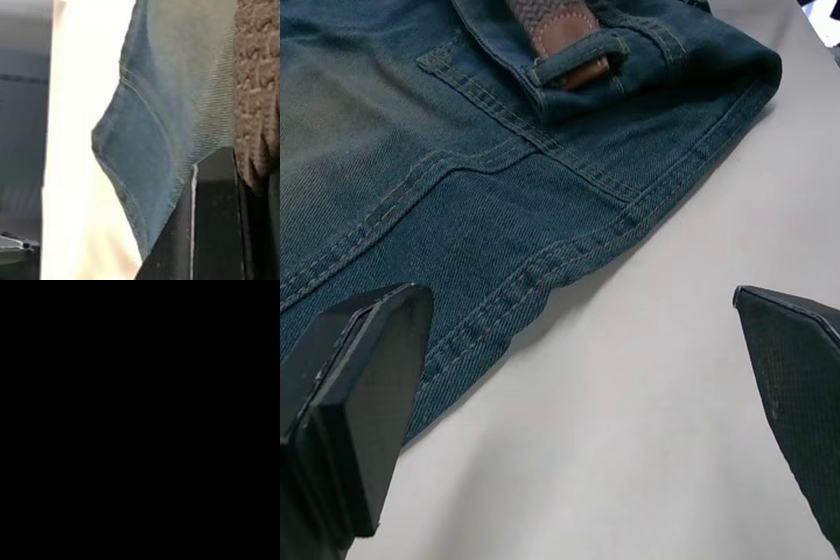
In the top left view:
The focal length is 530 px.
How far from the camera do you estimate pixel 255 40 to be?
0.266 feet

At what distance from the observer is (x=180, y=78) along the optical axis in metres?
0.26

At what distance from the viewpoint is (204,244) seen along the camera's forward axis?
0.07m

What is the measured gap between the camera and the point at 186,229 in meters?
0.07

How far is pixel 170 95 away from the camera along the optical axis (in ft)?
0.89

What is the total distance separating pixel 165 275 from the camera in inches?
2.60

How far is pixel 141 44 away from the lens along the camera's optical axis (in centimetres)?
33.6

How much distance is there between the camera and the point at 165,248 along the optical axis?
70mm

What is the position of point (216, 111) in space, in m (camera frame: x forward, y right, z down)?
(0.204, 0.030, -0.011)

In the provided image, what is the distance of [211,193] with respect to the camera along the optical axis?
7.1cm

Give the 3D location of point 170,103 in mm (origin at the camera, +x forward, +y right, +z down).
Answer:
(270, 16, -19)
